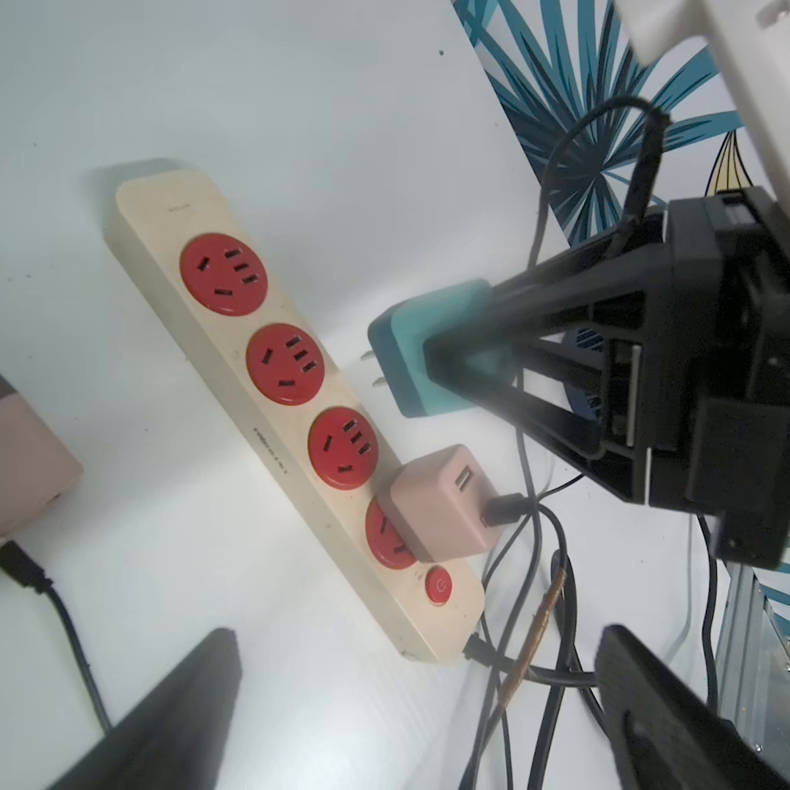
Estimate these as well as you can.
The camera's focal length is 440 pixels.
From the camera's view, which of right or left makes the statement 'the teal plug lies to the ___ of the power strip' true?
right
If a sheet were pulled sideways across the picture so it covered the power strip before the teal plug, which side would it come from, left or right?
left
